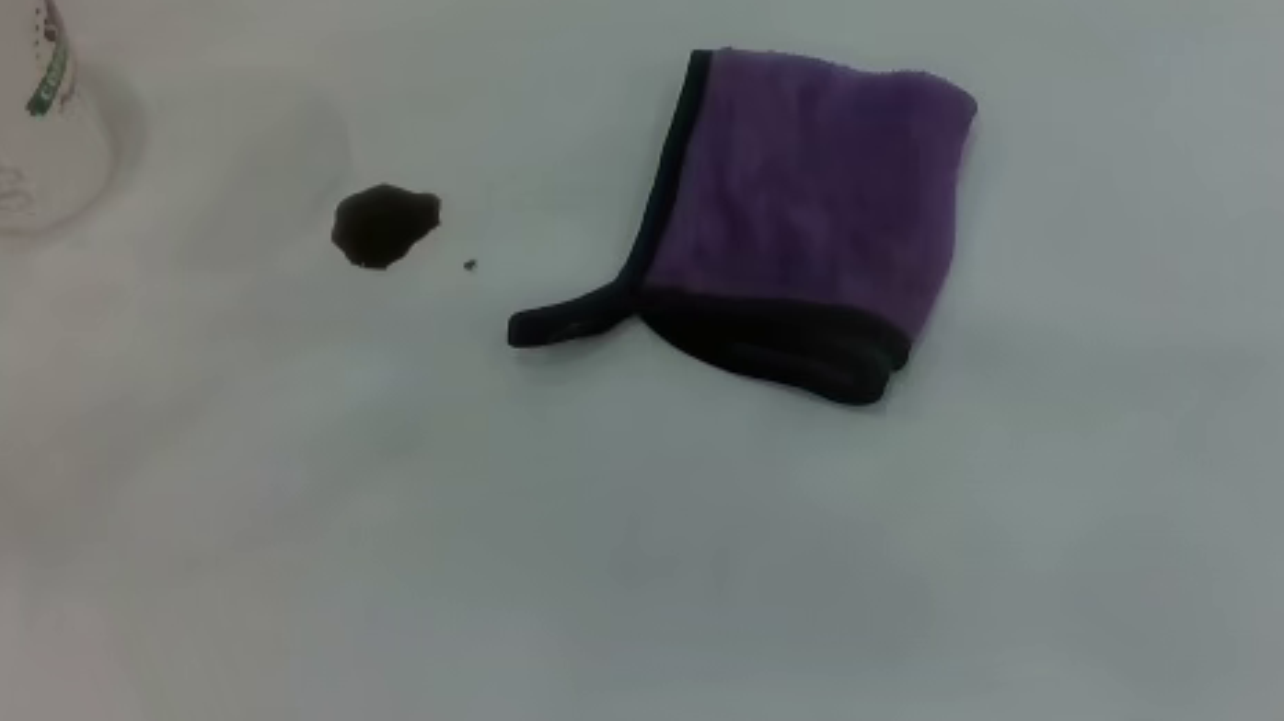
A vertical partition drawn in the image halfway between the stain and the rag splits the picture in two. Which part holds the rag: left or right? -> Right.
Hit the stain from its right side, as seen in the image: would it move toward the picture's middle? -> No.
